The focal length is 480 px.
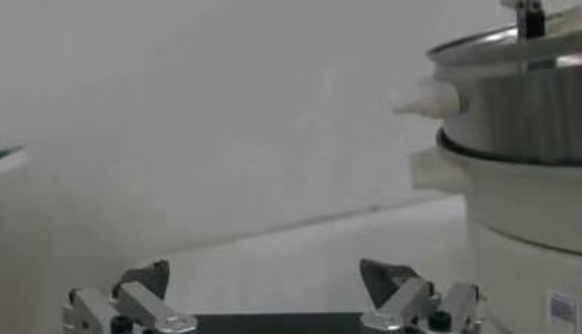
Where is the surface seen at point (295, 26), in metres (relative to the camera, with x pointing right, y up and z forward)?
(0.005, 0.193, 0.666)

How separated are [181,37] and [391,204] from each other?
0.387 meters

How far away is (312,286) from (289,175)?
221mm

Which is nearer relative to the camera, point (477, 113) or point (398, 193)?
point (477, 113)

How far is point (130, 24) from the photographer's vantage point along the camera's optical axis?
674mm

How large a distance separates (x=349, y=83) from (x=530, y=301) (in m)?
0.407

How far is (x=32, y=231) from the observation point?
2.474 ft

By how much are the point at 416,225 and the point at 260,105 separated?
0.266 meters

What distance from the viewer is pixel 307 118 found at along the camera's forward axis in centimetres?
69.5

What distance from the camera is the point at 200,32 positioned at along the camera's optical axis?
2.207 ft

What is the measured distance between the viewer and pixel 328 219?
0.727 m

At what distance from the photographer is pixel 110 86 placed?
695 millimetres

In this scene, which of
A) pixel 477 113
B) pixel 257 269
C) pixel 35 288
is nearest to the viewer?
pixel 477 113

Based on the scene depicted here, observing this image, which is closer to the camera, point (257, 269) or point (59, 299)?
point (257, 269)

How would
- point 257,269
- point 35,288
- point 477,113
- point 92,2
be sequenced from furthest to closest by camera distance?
1. point 35,288
2. point 92,2
3. point 257,269
4. point 477,113

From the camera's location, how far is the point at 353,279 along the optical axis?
52.6cm

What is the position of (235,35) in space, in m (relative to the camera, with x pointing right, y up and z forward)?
(-0.079, 0.185, 0.672)

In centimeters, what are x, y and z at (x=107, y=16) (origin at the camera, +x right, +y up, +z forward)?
(-26.8, 21.9, 67.2)

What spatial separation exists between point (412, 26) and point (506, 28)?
190 millimetres

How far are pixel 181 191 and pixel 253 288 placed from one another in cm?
23.8

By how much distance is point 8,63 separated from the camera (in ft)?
2.273

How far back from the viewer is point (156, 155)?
716 millimetres

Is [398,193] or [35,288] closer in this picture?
[398,193]
